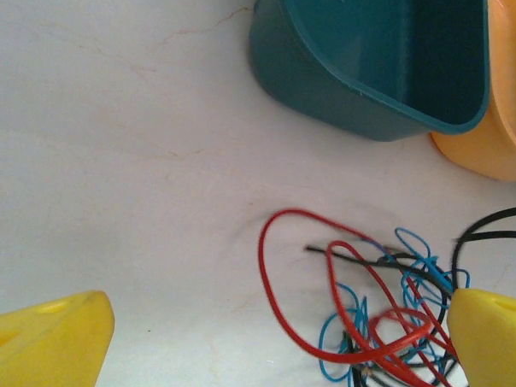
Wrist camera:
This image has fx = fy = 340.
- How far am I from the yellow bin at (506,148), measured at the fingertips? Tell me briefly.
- I estimate 0.226 m.
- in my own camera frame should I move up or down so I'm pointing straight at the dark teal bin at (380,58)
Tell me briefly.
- The gripper should go up.
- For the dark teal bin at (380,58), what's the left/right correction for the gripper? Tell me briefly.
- 0.083 m right or so.
